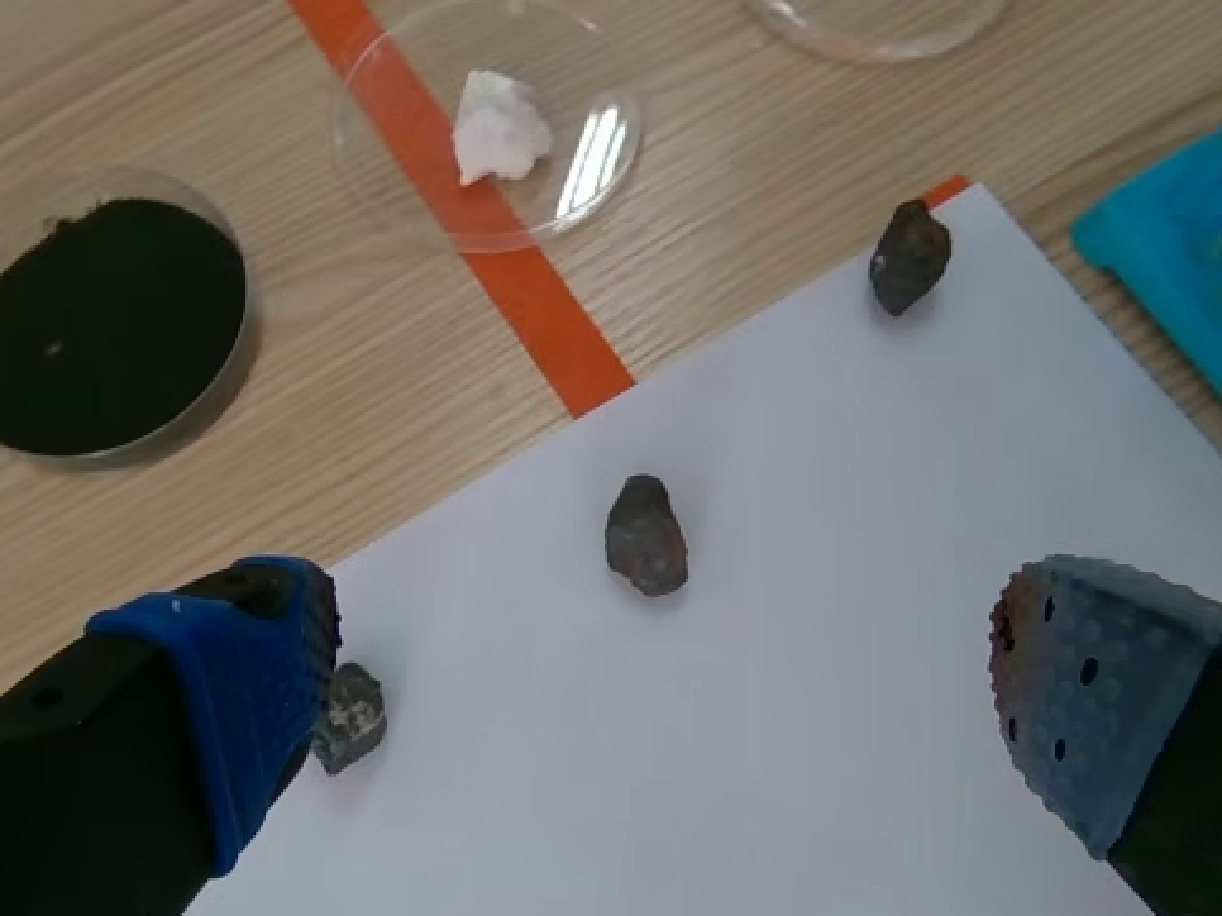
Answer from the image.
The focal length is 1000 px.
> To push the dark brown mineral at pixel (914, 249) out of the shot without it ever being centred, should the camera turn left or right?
Left.
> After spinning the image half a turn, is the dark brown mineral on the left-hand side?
Yes.
